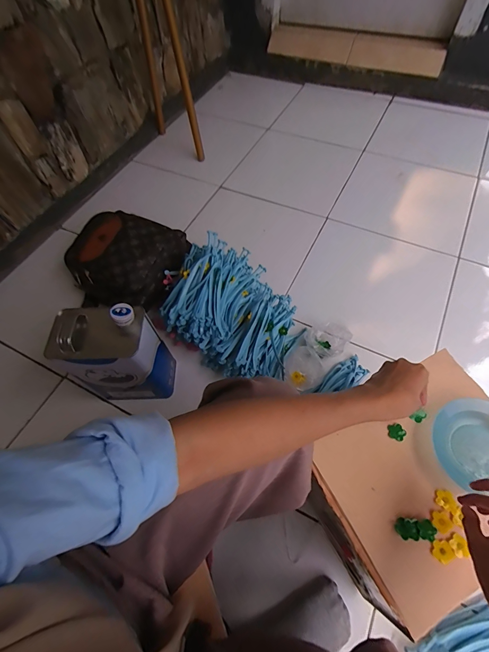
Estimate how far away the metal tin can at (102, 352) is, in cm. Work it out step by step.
Endpoints: (44, 356), (173, 356)
Real span ≈ 26.5 cm
Span in pixels = 173 - 44 = 129 px
Focal length ≈ 310 px
Depth = focal length * real span / span in pixels = 310 * 26.5 / 129 = 63.7 cm
